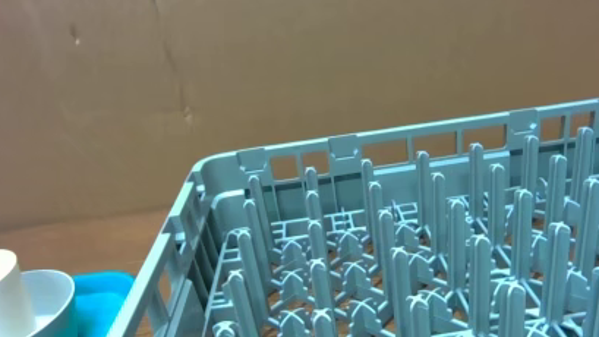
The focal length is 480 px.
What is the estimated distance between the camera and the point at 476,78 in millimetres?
574

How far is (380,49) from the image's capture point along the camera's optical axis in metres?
0.566

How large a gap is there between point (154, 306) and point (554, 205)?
1.166 ft

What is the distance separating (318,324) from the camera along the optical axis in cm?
24.3

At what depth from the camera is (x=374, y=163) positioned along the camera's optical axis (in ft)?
1.848

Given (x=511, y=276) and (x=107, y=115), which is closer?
(x=511, y=276)

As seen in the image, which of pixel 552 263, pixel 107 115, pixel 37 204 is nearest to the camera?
pixel 552 263

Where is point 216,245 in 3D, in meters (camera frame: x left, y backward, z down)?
(0.082, -0.474, 0.077)

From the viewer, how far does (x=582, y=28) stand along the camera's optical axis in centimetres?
54.8

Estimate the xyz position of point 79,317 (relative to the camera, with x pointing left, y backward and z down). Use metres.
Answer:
(0.202, -0.442, 0.138)

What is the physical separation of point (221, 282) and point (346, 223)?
142 mm

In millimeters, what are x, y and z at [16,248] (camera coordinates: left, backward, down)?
(357, -617, 102)

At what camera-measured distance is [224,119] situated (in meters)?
0.606

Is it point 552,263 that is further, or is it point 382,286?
point 382,286

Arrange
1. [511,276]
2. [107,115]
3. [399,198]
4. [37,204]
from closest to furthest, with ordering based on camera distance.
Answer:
[511,276]
[399,198]
[107,115]
[37,204]

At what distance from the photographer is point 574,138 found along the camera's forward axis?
0.484 meters

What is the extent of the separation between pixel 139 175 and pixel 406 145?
352 mm

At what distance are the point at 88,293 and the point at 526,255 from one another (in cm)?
40.7

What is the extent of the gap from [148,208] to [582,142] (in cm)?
53.4

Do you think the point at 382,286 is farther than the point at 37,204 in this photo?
No

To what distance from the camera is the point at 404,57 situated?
56.9cm

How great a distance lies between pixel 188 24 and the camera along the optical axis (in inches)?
22.19

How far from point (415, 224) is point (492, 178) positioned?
0.317 ft
